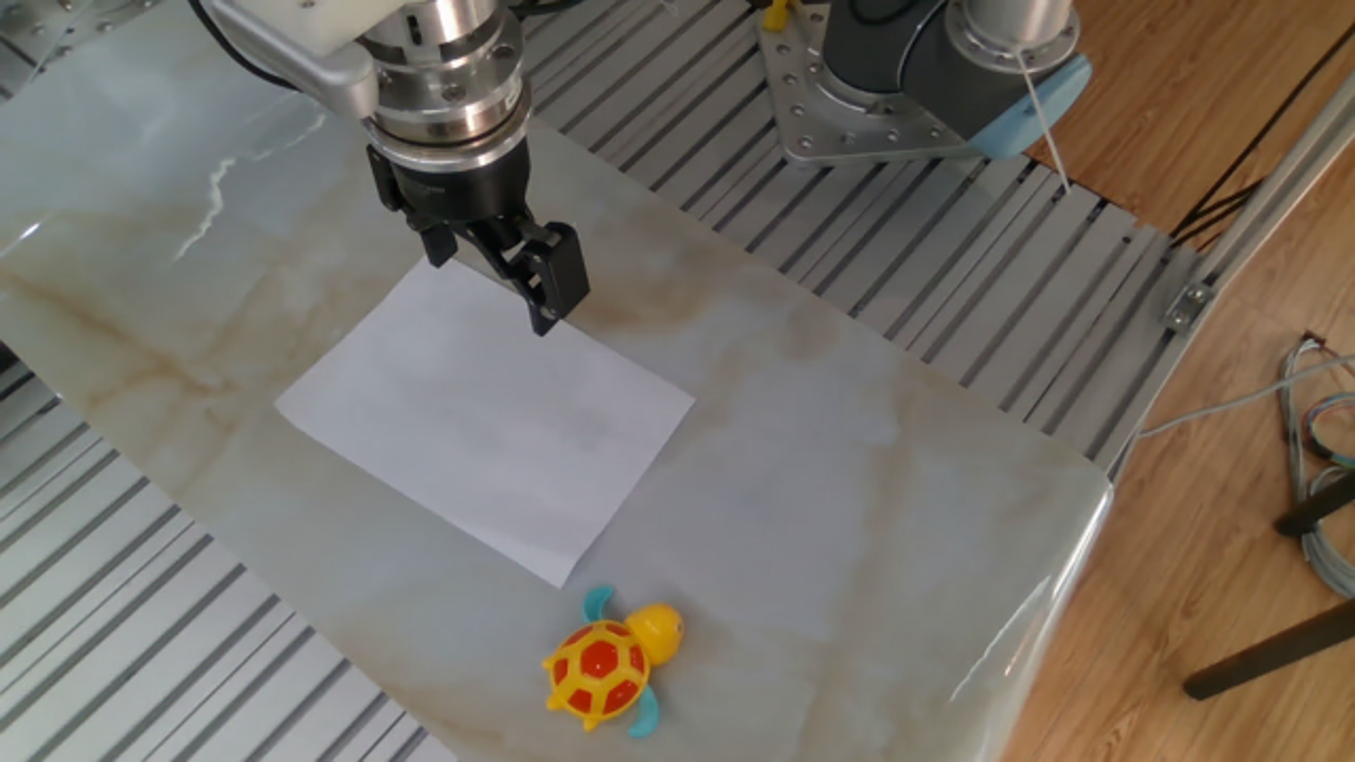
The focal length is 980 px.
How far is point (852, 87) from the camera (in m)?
1.00
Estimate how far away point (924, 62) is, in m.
0.90
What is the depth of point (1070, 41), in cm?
82.8
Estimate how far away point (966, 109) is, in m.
0.89
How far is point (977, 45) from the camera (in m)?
0.83
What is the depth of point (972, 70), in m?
0.85
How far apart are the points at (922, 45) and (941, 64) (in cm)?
2.7
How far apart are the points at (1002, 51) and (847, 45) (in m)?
0.18
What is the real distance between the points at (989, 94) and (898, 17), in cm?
11.9
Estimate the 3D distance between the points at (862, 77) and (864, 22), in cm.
6.4
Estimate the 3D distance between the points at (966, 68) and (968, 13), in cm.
4.7
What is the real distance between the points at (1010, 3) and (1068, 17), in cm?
5.3
